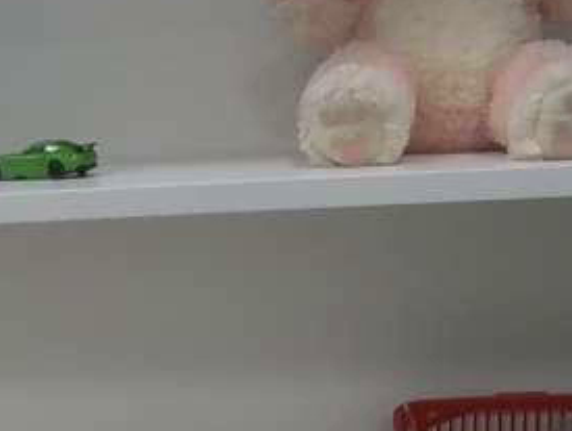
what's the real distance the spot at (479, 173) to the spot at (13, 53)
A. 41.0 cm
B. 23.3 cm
A
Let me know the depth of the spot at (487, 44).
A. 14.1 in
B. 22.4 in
B
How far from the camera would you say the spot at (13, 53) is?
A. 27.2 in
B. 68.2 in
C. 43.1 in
A
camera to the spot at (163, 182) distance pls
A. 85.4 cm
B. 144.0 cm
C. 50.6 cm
C
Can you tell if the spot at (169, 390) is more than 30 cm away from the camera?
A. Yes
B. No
A
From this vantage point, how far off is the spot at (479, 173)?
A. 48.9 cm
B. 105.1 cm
A
